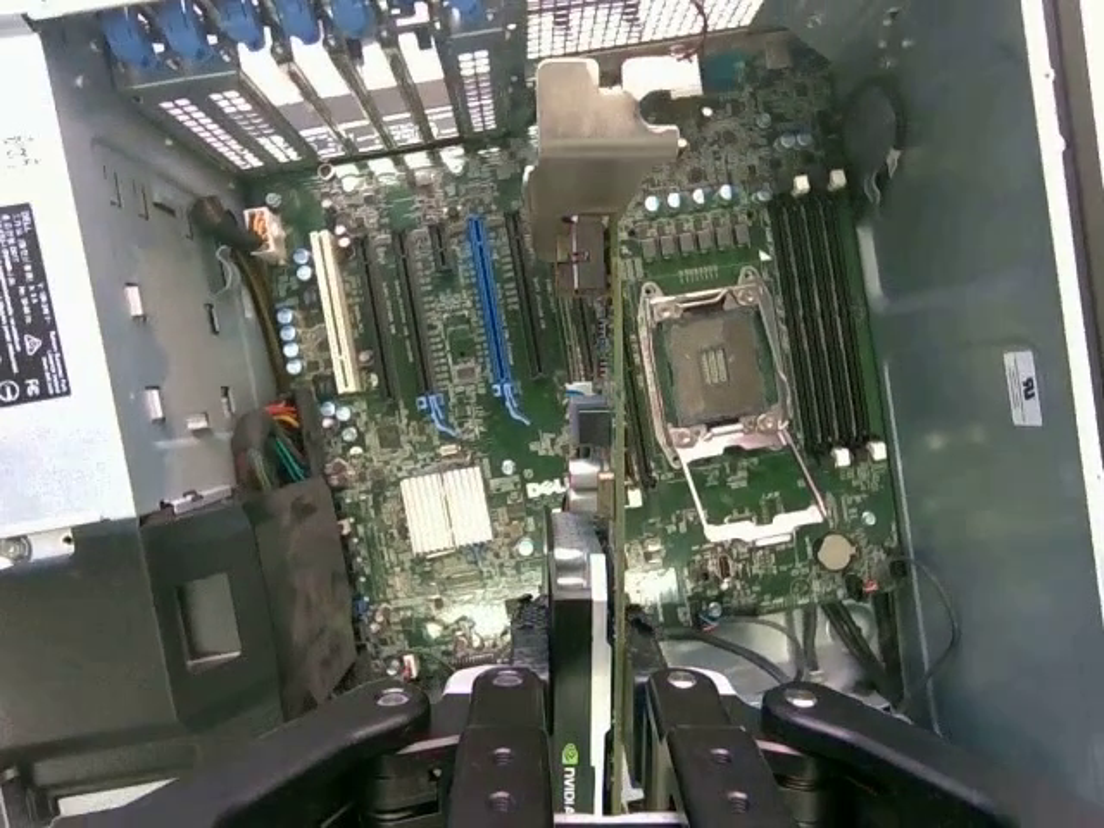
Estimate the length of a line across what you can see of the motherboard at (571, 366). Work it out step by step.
Real span ≈ 30.4 cm
Edge pixels: (321, 415), (864, 310)
Span in pixels = sqrt((864 - 321)^2 + (415 - 310)^2) = 553 px
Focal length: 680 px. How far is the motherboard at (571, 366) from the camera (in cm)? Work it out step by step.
Distance from the camera = focal length * real span / span in pixels = 680 * 30.4 / 553 = 37.4 cm
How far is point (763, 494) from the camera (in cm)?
38.1
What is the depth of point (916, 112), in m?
0.31
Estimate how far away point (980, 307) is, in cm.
28.7
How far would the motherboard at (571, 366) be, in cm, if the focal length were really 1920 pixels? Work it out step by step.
Distance from the camera = focal length * real span / span in pixels = 1920 * 30.4 / 553 = 105.5 cm
